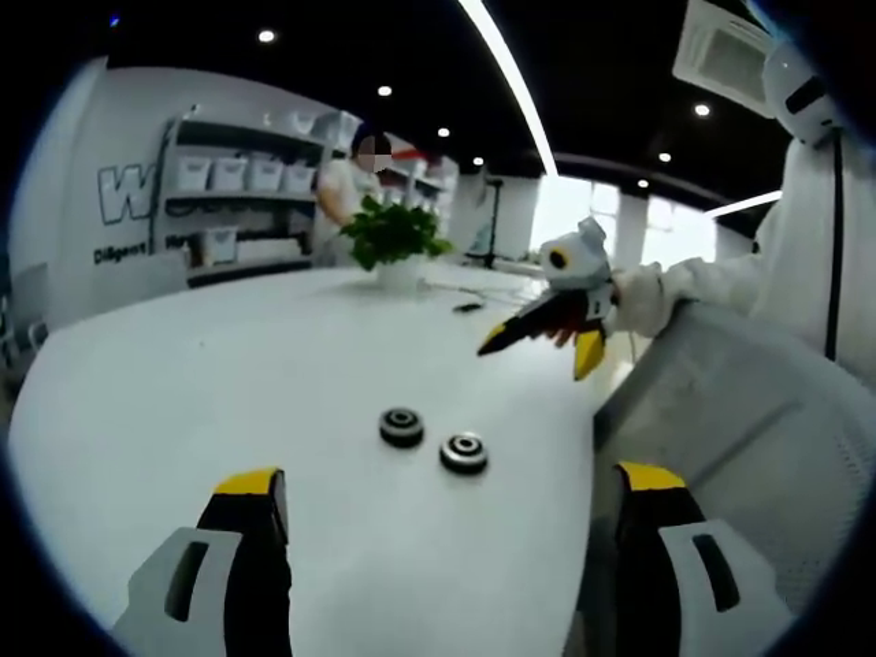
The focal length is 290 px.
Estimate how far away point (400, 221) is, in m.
0.82
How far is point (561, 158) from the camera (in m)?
3.82
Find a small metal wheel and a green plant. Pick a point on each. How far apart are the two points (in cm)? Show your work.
Small metal wheel: pixel (403, 427), depth ~ 25.8 cm
Green plant: pixel (390, 233), depth ~ 82.1 cm
Gap in the image plane ~ 41.1 cm
Depth gap = 82.1 - 25.8 = 56.3 cm
Straight-line distance = sqrt(gap in the image plane**2 + depth gap**2) = sqrt(41.1**2 + 56.3**2) = 69.7 cm
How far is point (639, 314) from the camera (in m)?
0.31
